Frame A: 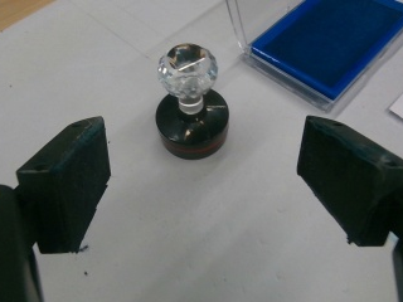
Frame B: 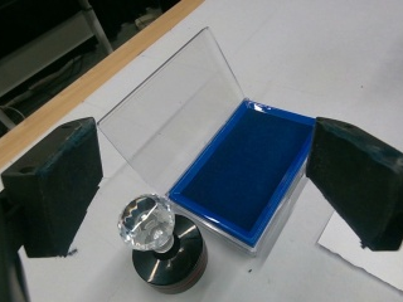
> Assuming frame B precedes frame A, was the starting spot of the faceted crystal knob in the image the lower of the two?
yes
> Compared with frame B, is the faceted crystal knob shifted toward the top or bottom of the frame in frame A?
top
